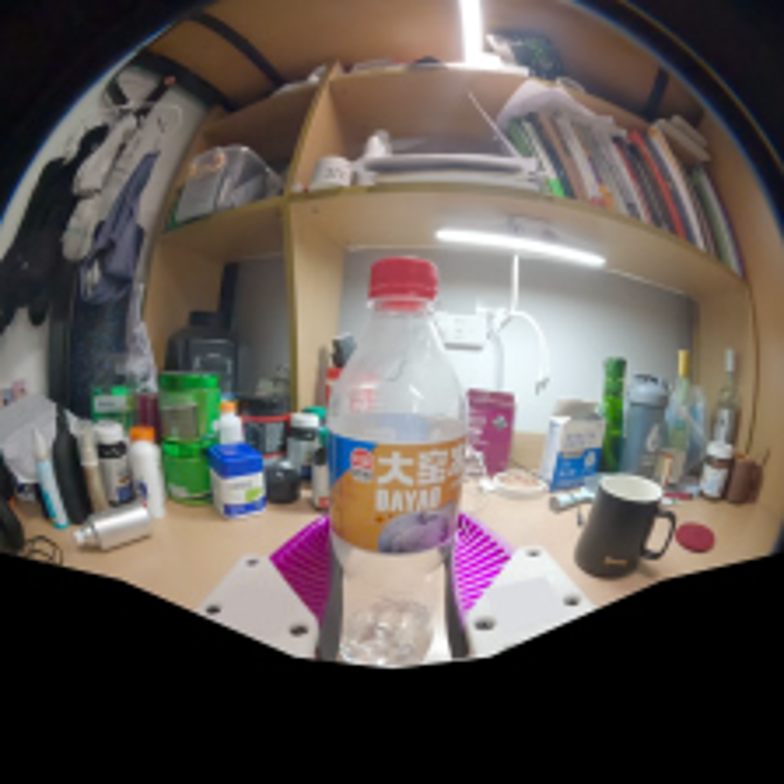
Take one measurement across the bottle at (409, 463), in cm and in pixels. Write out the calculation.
Physical span ≈ 4.3 cm
Edges: (330, 463), (460, 463)
Span in the image = 460 - 330 = 130 px
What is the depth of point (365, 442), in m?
0.093
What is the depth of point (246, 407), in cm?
46.0
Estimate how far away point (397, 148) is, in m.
0.632
